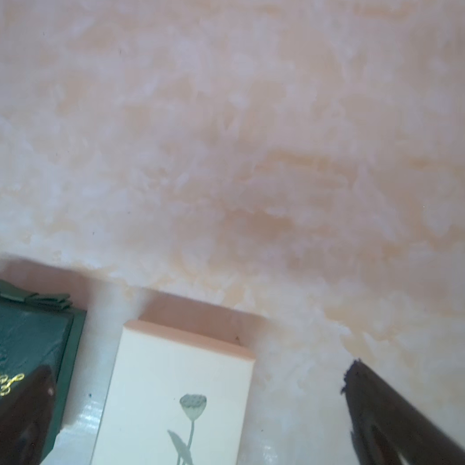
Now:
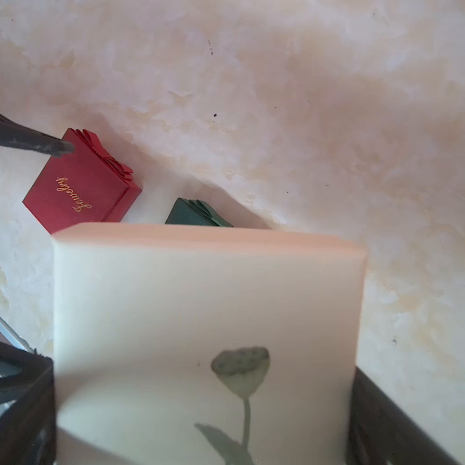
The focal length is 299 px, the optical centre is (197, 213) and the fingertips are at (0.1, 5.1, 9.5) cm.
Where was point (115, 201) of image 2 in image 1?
out of view
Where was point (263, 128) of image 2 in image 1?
[49, 179]
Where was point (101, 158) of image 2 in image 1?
out of view
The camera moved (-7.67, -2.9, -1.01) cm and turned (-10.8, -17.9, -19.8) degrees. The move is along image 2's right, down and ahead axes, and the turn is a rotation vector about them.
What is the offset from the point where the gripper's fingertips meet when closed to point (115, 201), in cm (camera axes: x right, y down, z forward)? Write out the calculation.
Same point in image 1: out of view, so can't triangulate
Estimated depth: about 25.8 cm
Right of the camera = (x - centre x) * depth / focal length = (115 - 197) * 25.8 / 299 = -7.1 cm
Down from the camera = (y - centre y) * depth / focal length = (201 - 213) * 25.8 / 299 = -1.0 cm
Offset = (right, down, depth) - fingertips = (-7.1, -1.0, 25.8) - (0.1, 5.1, 9.5) = (-7.2, -6.1, 16.3) cm
If I closed now, would that point be between the fingertips? no
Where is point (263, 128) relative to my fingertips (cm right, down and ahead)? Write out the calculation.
Same point in image 1: (49, 179)
Lens distortion: small
Corrected for the turn = (49, 179) rotated by (10.8, 17.9, 19.8) degrees = (175, 95)
Parallax in x = 175 - 263 = -88 px
Pixels from centre = 175 - 197 = -22 px
Depth = (focal length * move right - pixels from centre * move ahead) / parallax = (299 * (-7.67) - (-22) * (-1.01)) / (-88) = (-2293.33 - 22.22) / (-88) = -2315.55 / (-88) = 26.3 cm
Right of the camera: about 5.8 cm
Down from the camera: about -6.9 cm
Offset = (right, down, depth) - fingertips = (5.8, -6.9, 26.3) - (0.1, 5.1, 9.5) = (5.7, -12.0, 16.8) cm
If I closed now, would that point be between the fingertips? no
